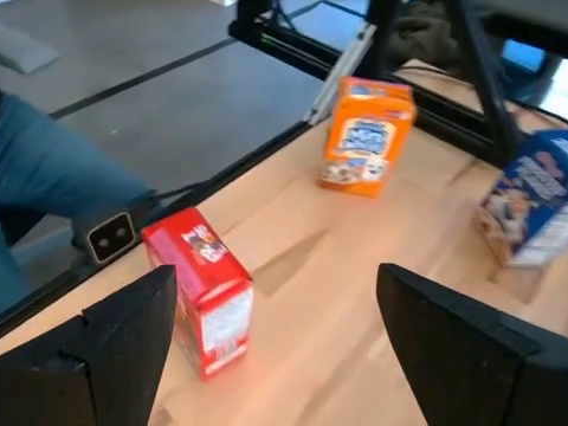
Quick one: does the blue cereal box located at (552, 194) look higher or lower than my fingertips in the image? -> Higher.
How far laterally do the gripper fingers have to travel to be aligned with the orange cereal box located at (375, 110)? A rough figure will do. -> Right by 12 cm.
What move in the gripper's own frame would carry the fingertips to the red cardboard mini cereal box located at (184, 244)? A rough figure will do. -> Left by 5 cm, down by 5 cm and forward by 12 cm.
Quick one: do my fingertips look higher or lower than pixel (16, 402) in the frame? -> Higher.
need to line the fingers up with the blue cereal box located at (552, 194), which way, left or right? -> Right.
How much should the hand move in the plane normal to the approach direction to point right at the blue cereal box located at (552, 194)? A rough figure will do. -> Right by 26 cm and down by 5 cm.
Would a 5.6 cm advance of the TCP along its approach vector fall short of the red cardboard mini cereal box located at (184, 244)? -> Yes.
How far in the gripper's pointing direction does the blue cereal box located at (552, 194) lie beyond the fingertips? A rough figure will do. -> ~22 cm.
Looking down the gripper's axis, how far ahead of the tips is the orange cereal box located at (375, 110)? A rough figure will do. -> ~29 cm.
